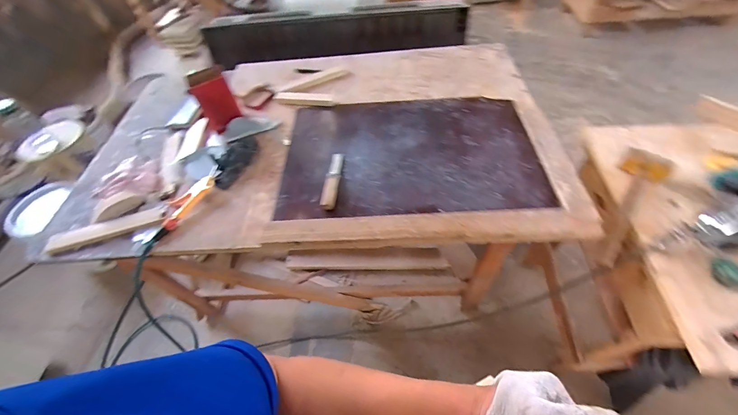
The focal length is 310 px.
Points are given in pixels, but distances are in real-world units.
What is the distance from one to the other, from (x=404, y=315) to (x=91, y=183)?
3.765 ft

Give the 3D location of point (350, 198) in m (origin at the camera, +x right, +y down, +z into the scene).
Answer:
(-0.045, -0.022, 0.768)

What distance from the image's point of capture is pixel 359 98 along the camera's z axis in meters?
1.00

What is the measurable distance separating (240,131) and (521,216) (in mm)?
777

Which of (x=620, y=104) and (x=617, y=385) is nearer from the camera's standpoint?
(x=617, y=385)

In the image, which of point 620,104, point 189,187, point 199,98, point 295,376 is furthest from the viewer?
point 620,104

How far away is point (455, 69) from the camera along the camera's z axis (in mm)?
1040

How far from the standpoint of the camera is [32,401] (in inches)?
5.58

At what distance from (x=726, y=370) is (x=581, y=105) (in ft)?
5.75

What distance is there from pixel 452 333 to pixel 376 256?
1.734 feet

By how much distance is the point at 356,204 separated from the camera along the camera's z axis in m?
0.76

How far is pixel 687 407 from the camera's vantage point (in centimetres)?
108.3

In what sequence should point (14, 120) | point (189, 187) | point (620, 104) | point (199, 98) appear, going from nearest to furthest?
point (189, 187) → point (199, 98) → point (14, 120) → point (620, 104)

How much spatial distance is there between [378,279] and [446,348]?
39.7 centimetres

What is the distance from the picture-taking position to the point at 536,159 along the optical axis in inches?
31.45

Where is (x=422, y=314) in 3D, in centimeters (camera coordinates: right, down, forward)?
(22.1, 44.2, 129.2)

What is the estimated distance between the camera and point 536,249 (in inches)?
55.41

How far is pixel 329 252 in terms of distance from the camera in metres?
1.55

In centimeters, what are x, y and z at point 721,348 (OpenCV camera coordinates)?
(62.8, 25.2, 55.7)

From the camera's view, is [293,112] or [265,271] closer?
[293,112]

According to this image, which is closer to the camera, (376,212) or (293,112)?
(376,212)

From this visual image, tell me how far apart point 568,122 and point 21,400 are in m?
2.25

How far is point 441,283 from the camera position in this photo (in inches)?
52.37
